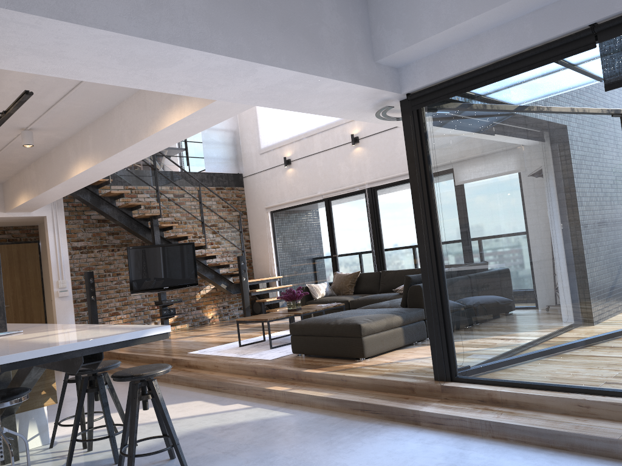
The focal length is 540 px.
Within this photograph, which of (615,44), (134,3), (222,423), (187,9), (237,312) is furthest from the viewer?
(237,312)

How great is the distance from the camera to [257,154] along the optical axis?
10884 mm

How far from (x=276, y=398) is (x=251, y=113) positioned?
7.53 meters

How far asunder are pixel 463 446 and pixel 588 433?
665 millimetres

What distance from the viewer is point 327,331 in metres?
5.14

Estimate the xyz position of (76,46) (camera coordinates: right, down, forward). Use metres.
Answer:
(-1.06, -0.89, 2.45)

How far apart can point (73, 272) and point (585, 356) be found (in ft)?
25.5

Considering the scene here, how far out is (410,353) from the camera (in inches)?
197

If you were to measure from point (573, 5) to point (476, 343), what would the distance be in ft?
7.00

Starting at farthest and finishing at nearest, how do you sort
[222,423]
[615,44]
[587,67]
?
[222,423] > [587,67] > [615,44]

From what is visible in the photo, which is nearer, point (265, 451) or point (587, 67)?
point (587, 67)

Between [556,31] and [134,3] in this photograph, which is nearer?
[134,3]

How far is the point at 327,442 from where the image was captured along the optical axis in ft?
11.2

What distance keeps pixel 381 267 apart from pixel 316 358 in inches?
147

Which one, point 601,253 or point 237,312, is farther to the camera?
point 237,312

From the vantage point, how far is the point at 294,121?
10021 millimetres

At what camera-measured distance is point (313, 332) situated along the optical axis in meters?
5.30

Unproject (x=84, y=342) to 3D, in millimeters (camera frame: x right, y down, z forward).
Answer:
(-1075, 480, 2552)

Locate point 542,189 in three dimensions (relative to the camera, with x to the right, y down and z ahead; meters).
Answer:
(1.41, -0.32, 3.28)

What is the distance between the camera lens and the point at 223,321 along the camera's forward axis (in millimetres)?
10336

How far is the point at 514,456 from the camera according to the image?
9.40 feet

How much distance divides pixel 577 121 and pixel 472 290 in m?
1.25

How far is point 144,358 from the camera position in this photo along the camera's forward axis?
274 inches
